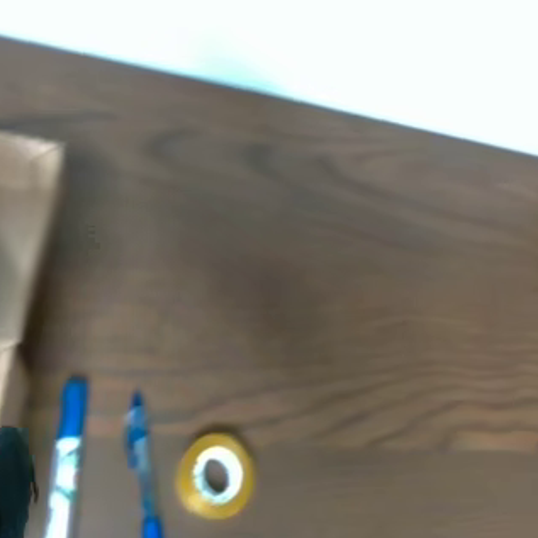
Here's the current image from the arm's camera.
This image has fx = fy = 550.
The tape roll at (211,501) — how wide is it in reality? The tape roll at (211,501): about 5.5 cm.
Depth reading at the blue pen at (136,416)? Roughly 40.5 cm.
